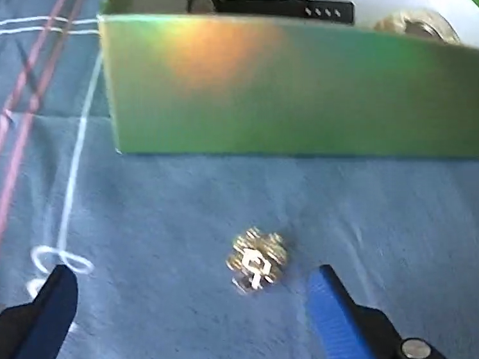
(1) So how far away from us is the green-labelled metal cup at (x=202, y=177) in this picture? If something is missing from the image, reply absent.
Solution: absent
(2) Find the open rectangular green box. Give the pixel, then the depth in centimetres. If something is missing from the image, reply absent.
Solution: (x=320, y=94), 15.1 centimeters
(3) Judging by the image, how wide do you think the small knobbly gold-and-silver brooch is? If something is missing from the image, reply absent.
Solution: roughly 2.3 centimeters
